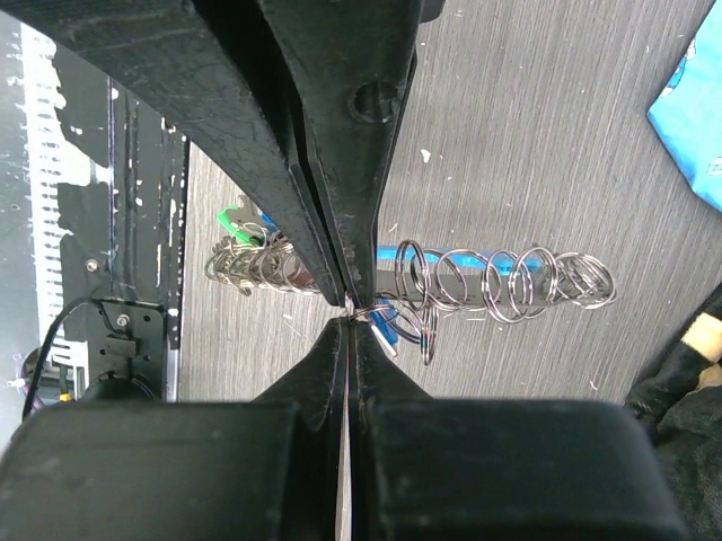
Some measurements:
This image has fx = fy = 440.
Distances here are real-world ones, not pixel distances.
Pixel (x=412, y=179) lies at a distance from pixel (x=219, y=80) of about 312 millimeters.
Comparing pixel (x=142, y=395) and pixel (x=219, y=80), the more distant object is pixel (x=142, y=395).
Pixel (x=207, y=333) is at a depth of 410 millimeters.
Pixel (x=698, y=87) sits 328 millimeters from the camera.
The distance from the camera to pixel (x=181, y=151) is 362 millimeters.
